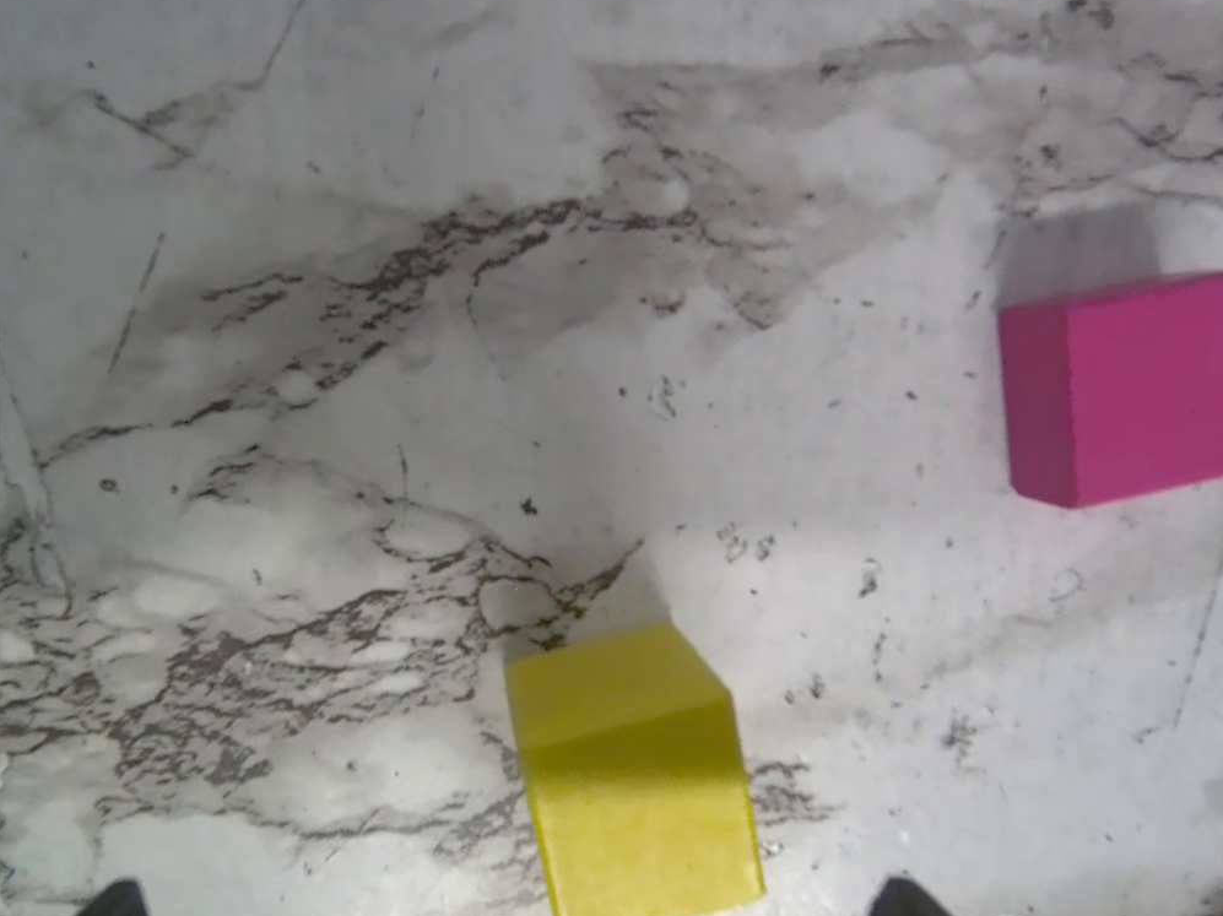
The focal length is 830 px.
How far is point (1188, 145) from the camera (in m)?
0.136
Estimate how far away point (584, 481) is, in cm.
13.6
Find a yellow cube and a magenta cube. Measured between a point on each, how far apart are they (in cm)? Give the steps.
Yellow cube: at (620, 710), depth ≈ 11.3 cm
Magenta cube: at (1126, 368), depth ≈ 12.4 cm
Difference across the image ≈ 9.0 cm
Depth difference = 12.4 − 11.3 = 1.1 cm
Total distance = √(difference across the image² + depth difference²) = √(9.0² + 1.1²) = 9.1 cm
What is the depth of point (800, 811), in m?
0.147
